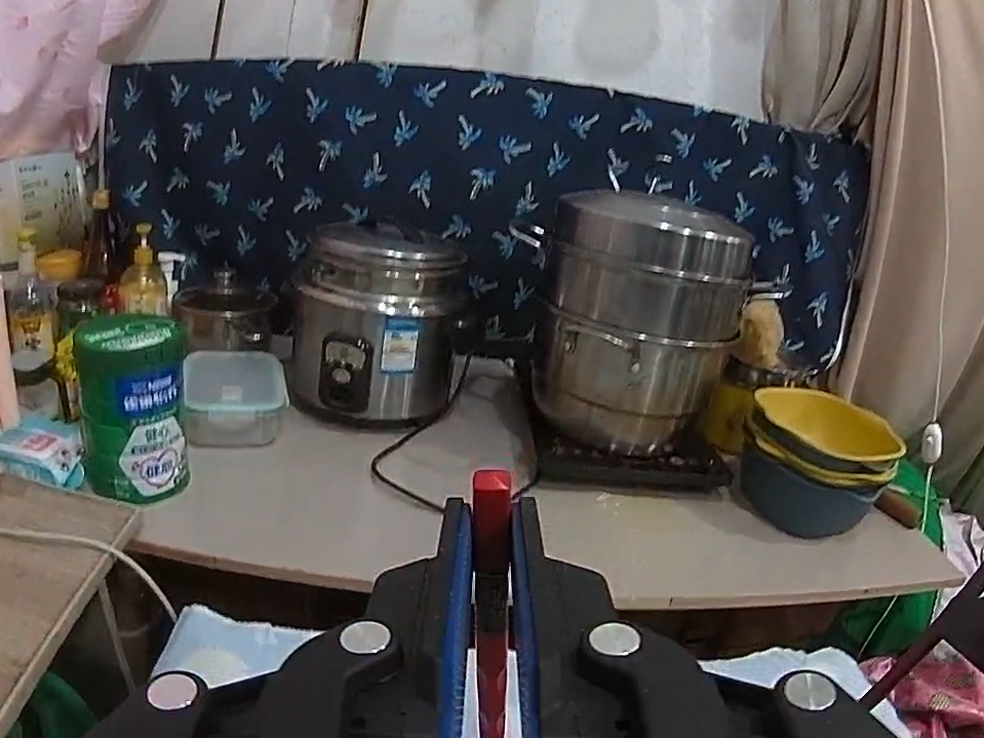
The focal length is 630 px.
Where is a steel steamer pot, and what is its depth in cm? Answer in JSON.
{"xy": [641, 342], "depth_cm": 74.6}
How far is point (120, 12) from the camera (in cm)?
84.0
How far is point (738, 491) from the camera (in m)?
0.86
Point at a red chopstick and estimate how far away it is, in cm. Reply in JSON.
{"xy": [490, 588], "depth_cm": 11.8}
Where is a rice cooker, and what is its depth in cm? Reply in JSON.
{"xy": [376, 332], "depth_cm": 81.4}
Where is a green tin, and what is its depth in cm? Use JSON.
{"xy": [131, 409], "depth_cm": 56.5}
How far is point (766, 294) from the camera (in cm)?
102.1
